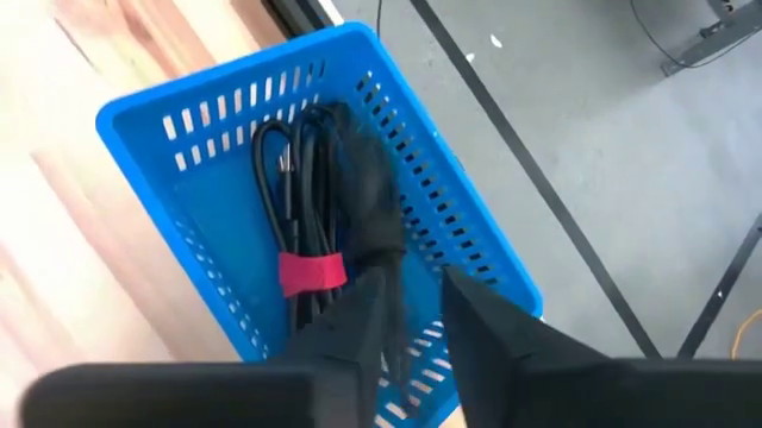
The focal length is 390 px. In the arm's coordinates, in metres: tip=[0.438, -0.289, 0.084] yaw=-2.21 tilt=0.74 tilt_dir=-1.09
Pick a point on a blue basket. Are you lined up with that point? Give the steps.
Blue basket: at (180, 119)
Spot straight below the gripper: (330, 303)
Offset right in the image ≈ -0.072 m
Offset up in the image ≈ 0.061 m
Image right, in the arm's axes = (cos(yaw), sin(yaw)) = (cos(-2.21), sin(-2.21)) = (-0.597, -0.803)
Image up, in the arm's axes = (-sin(yaw), cos(yaw)) = (0.803, -0.597)
Move = offset right × image right + offset up × image up = -0.072 × (-0.597, -0.803) + 0.061 × (0.803, -0.597) = (0.092, 0.021) m
New position = tip + move = (0.438, -0.289) + (0.092, 0.021) = (0.530, -0.268) m
Distance to move = √(0.092² + 0.021²) = 0.094 m
Lined up (within 0.02 m)? 0.094 ≥ 0.02, so no
